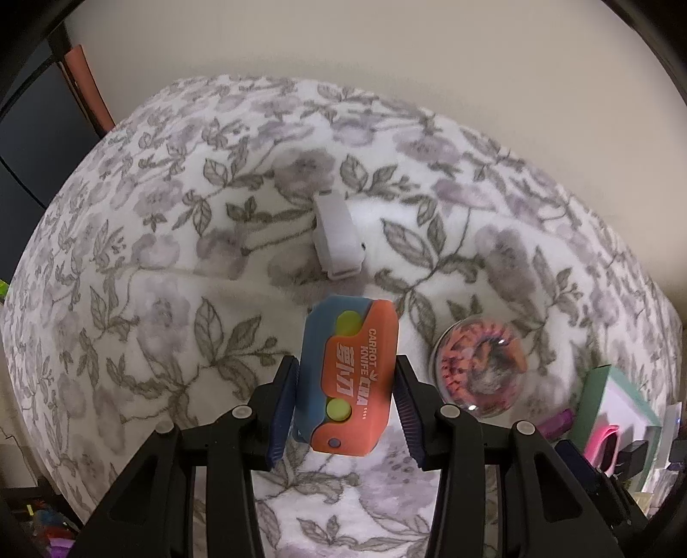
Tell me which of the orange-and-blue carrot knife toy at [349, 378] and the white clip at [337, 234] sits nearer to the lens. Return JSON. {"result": "orange-and-blue carrot knife toy"}
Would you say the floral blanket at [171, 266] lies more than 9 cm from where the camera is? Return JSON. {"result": true}
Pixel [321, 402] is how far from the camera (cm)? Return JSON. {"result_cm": 9.7}
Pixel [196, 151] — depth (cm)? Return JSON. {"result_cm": 25.0}
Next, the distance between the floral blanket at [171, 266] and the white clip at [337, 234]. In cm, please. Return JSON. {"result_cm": 15.2}
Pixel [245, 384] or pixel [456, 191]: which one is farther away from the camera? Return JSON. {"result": "pixel [456, 191]"}
